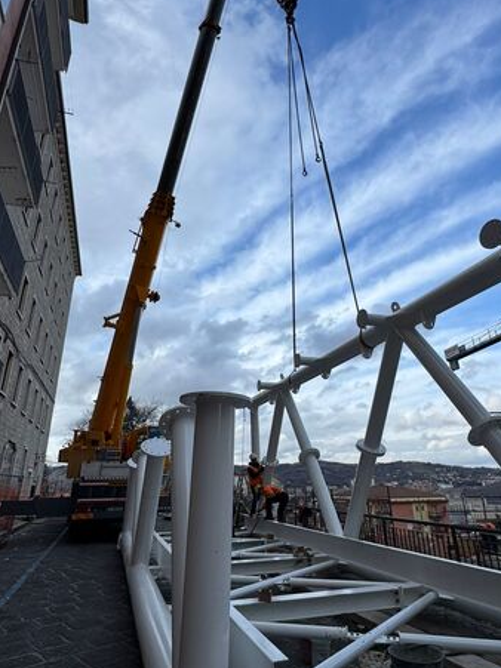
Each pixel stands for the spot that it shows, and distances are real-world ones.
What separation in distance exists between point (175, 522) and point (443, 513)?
98.3 feet

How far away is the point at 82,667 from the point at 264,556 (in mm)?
2510

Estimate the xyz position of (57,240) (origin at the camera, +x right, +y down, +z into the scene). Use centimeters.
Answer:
(-1145, -556, 2660)

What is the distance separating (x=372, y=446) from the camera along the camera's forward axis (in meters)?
5.68

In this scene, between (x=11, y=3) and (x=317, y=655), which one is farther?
(x=11, y=3)

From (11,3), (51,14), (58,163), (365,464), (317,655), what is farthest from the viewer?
(58,163)

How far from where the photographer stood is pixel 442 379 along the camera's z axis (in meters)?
4.44

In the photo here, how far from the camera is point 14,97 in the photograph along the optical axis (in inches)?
486

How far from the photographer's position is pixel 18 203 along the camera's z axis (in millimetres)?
15713

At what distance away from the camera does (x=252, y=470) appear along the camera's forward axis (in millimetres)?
9301

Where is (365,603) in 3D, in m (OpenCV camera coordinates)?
(1.03, 2.42, 4.22)

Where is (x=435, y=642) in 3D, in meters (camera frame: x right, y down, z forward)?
(1.18, 1.96, 3.00)

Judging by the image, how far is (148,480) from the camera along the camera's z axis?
16.3ft

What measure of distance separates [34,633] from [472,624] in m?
4.87

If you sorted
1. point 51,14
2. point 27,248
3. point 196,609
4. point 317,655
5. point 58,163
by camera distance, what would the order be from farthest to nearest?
point 58,163, point 27,248, point 51,14, point 317,655, point 196,609

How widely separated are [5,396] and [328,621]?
1696 cm

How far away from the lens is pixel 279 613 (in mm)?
3965

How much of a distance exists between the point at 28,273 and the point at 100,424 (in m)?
11.0

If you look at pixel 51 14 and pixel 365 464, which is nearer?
pixel 365 464

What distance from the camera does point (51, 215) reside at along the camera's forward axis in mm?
23969

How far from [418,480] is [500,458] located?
77411 mm

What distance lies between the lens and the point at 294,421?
7.77m

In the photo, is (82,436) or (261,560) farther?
(82,436)
